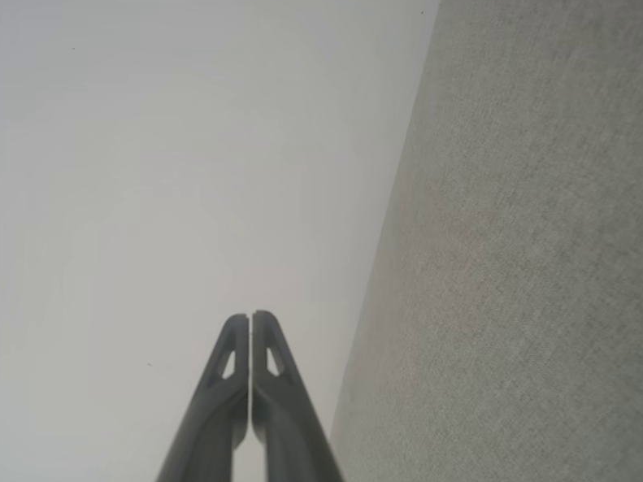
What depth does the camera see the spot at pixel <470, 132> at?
Its depth is about 0.278 m.
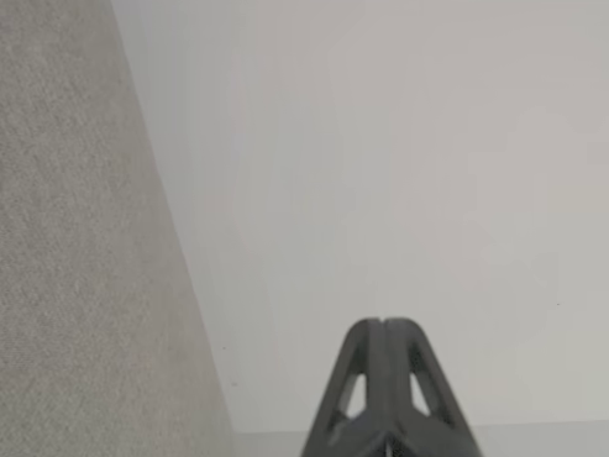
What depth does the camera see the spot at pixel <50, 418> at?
Its depth is about 0.271 m.
